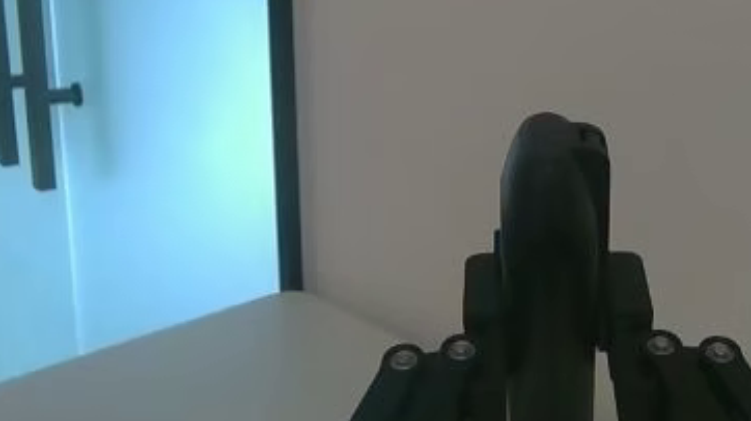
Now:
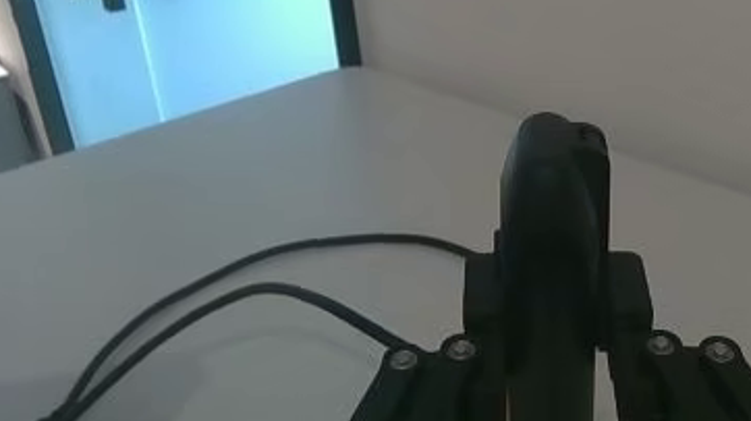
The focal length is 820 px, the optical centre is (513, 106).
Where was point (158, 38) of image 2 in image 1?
[85, 217]
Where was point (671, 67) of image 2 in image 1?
hidden
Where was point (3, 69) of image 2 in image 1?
out of view
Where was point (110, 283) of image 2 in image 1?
out of view
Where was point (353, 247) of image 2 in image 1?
out of view
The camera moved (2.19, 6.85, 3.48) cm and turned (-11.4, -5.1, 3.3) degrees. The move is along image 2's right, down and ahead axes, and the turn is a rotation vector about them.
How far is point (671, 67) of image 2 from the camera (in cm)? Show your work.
In image 1: hidden, so can't triangulate
Depth by eye ≈ 59.1 cm
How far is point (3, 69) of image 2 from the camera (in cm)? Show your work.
In image 1: out of view, so can't triangulate
Depth by eye ≈ 252.8 cm
